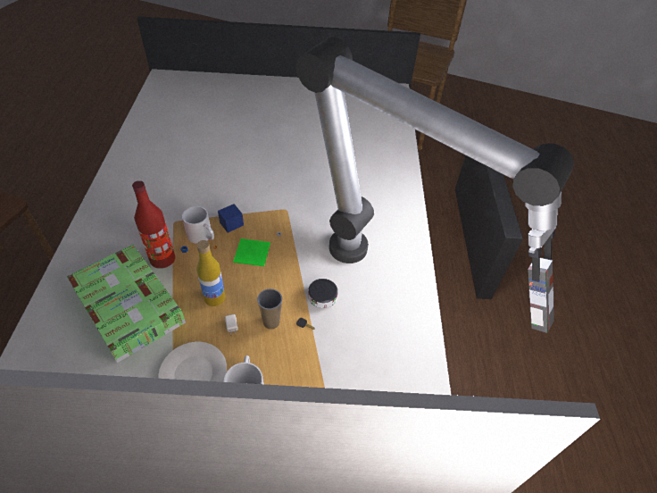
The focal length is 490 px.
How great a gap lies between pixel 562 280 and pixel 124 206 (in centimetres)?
198.0

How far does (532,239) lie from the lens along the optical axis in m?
1.06

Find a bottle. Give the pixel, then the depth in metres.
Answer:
(153, 229), 1.326 metres

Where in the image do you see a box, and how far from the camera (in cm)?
[126, 302], 130.1 cm

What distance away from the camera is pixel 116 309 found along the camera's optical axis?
1.28 meters

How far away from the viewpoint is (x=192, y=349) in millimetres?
1272

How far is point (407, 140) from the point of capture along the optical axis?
1.92m

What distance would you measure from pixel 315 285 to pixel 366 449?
0.70 m

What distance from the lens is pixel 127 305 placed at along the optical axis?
129.4 cm

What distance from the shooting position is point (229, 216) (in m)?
1.53

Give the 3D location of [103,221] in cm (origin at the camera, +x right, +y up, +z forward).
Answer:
(-72.4, 8.2, 156.5)

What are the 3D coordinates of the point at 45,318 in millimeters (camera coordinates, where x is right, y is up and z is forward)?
(-770, -196, 1323)

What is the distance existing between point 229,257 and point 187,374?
1.285 ft

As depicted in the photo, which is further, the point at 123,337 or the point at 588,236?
the point at 588,236

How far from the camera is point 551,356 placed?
2.10m

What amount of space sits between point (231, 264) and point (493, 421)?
996 mm

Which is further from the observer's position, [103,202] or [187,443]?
[103,202]

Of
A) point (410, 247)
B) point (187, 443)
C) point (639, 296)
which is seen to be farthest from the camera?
point (639, 296)

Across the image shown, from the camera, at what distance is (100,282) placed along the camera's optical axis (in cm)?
133.8
